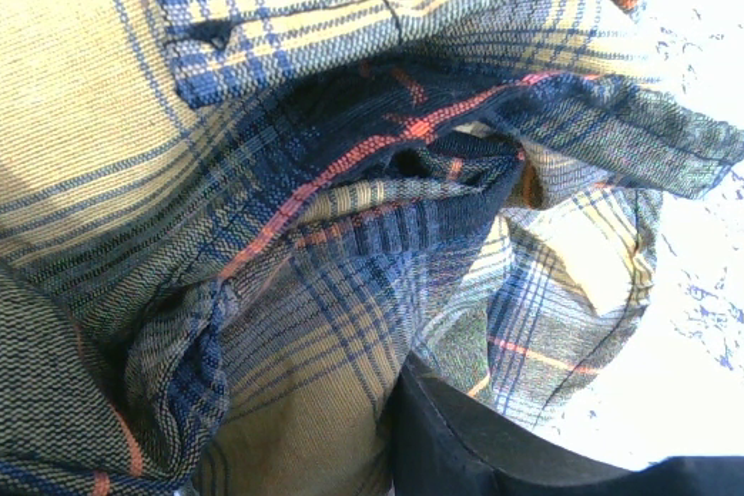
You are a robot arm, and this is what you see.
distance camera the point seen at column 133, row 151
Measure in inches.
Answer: ~2.8 inches.
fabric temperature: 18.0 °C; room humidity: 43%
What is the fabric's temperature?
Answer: 18.0 °C
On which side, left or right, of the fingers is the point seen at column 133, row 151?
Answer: Left.
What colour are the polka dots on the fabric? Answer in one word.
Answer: Plaid
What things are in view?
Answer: Crumpled plaid fabric, a black gripper part and a bright white surface with dark specks.
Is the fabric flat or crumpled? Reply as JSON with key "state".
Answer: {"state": "crumpled"}
